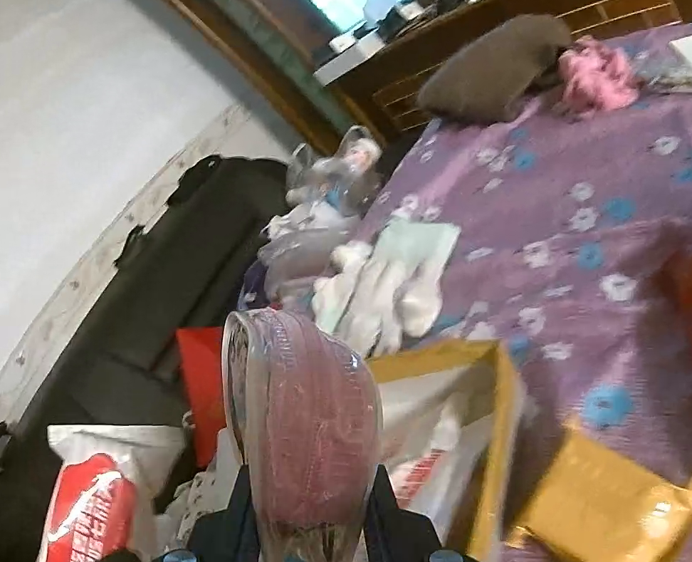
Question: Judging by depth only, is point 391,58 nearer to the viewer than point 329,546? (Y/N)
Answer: N

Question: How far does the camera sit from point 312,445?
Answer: approx. 9 cm

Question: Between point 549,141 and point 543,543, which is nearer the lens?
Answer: point 543,543

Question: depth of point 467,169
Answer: approx. 46 cm

